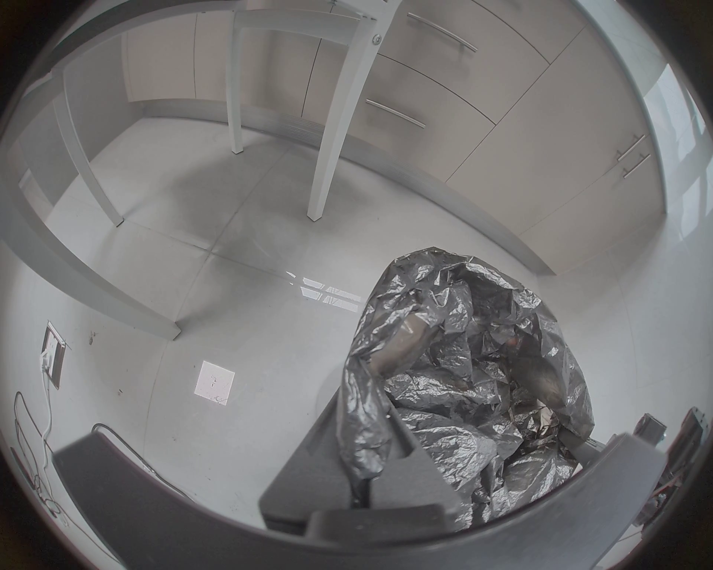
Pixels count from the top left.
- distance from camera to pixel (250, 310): 32 centimetres
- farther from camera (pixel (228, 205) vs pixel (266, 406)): pixel (228, 205)
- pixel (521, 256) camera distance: 75 centimetres
